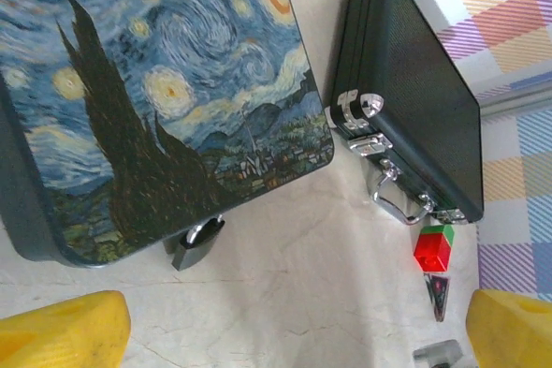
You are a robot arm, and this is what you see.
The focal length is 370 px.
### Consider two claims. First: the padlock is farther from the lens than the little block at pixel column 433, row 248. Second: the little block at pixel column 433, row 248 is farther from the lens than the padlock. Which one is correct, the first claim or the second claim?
the second claim

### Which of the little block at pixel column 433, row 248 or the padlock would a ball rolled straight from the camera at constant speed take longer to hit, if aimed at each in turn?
the little block

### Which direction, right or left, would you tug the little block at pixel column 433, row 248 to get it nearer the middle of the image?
left

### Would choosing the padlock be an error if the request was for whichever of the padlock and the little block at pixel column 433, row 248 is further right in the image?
yes

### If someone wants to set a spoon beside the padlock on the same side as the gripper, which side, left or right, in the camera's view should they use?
right

